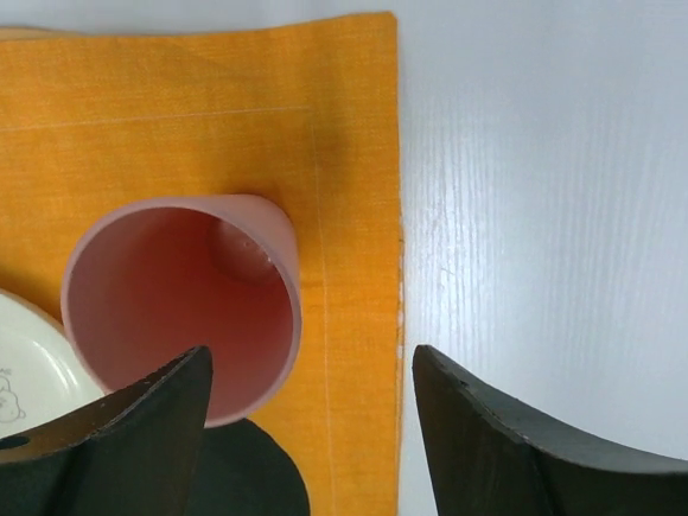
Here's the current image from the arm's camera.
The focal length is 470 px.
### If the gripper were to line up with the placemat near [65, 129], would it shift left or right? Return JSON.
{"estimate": "left"}

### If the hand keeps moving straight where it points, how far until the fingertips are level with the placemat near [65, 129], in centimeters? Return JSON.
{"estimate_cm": 16.1}

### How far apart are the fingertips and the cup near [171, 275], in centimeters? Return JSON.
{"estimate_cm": 11.5}

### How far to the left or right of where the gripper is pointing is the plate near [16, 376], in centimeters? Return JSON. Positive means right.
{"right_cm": -21.1}

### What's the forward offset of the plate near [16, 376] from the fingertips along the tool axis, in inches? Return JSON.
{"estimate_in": 3.2}

